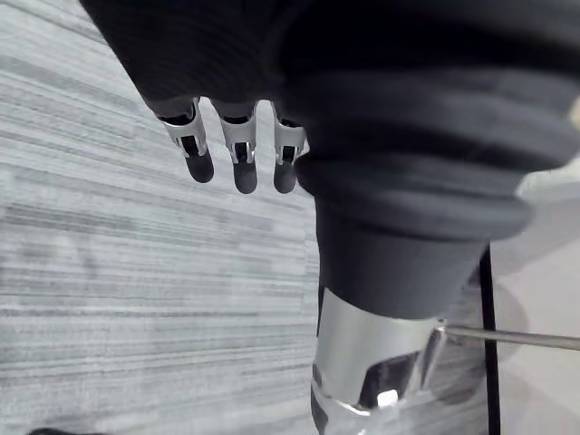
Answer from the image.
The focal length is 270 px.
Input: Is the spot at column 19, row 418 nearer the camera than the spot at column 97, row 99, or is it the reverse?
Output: The spot at column 19, row 418.
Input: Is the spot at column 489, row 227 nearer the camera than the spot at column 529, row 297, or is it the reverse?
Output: The spot at column 489, row 227.
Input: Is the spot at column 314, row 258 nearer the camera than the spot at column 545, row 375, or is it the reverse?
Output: The spot at column 314, row 258.
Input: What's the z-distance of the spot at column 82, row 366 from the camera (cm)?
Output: 44.5 cm.
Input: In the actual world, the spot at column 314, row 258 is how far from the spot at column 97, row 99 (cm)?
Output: 58.0 cm.
